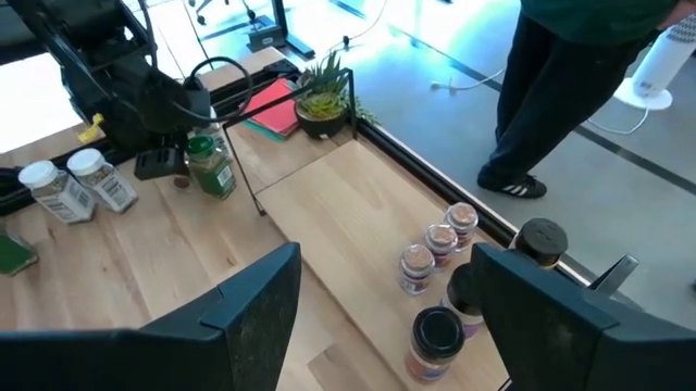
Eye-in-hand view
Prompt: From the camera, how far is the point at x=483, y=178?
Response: 157.5 cm

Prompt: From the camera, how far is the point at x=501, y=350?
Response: 8.9 cm

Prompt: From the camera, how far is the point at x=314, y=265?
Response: 46.4 cm

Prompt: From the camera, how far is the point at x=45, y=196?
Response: 51.4 cm

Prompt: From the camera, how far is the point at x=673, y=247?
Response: 137.2 cm

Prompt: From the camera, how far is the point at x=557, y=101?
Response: 109.8 cm

